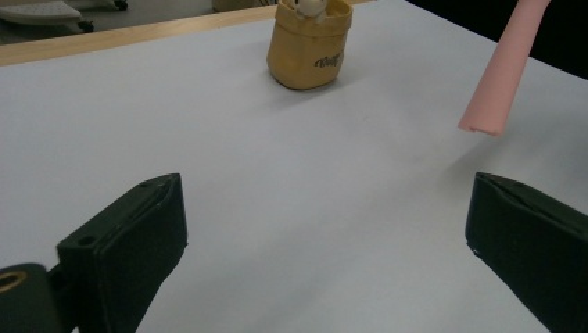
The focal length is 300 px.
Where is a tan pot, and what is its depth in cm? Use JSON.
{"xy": [307, 46], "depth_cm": 29.3}
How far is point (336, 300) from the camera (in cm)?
17.8
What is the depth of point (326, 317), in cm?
17.1
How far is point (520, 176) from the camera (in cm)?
27.5
